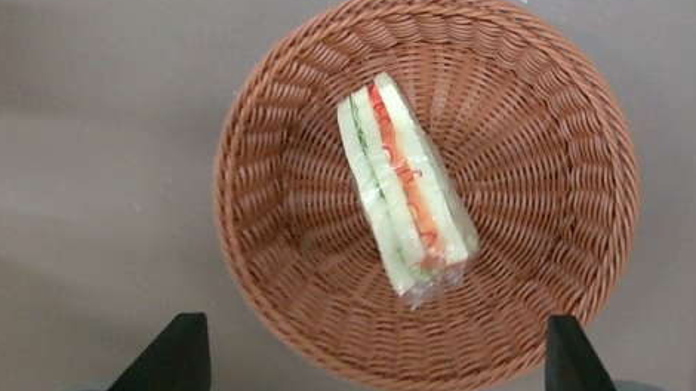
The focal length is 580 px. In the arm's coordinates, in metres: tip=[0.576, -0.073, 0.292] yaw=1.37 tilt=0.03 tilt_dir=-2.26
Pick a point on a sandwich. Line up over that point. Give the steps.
Sandwich: at (403, 190)
Where the gripper would land: (411, 178)
Gap right in the picture ≈ -0.005 m
Gap up in the picture ≈ -0.006 m
Picture right, in the arm's axes = (cos(yaw), sin(yaw)) = (cos(1.37), sin(1.37)) = (0.199, 0.980)
Picture up, in the arm's axes = (-sin(yaw), cos(yaw)) = (-0.980, 0.199)
Move = gap right × picture right + gap up × picture up = -0.005 × (0.199, 0.980) + (-0.006) × (-0.980, 0.199) = (0.005, -0.006) m
Goal = tip + move = (0.576, -0.073) + (0.005, -0.006) = (0.581, -0.079) m
Length of the move = √(0.005² + (-0.006)²) = 0.008 m
Lined up before moving (within 0.02 m)? 0.008 < 0.02, so yes
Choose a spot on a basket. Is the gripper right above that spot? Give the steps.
Basket: at (539, 104)
Where the gripper would land: (411, 178)
Gap right in the picture ≈ 0.091 m
Gap up in the picture ≈ 0.037 m
Picture right, in the arm's axes = (cos(yaw), sin(yaw)) = (cos(1.37), sin(1.37)) = (0.199, 0.980)
Picture up, in the arm's axes = (-sin(yaw), cos(yaw)) = (-0.980, 0.199)
Move = gap right × picture right + gap up × picture up = 0.091 × (0.199, 0.980) + 0.037 × (-0.980, 0.199) = (-0.018, 0.097) m
Goal = tip + move = (0.576, -0.073) + (-0.018, 0.097) = (0.558, 0.024) m
Length of the move = √((-0.018)² + 0.097²) = 0.099 m
Lined up (within 0.02 m)? 0.099 ≥ 0.02, so no
